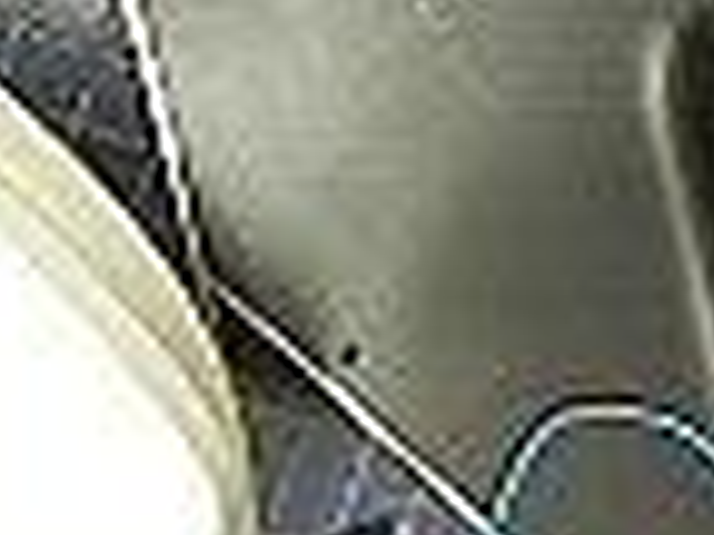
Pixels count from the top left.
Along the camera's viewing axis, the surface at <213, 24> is 346 mm out.
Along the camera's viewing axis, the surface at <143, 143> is 645 mm out.
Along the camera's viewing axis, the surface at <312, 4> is 344 mm out.
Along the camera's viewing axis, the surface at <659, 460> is 355 mm out.
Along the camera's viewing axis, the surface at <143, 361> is 233 mm out.
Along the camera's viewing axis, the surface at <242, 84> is 348 mm out.
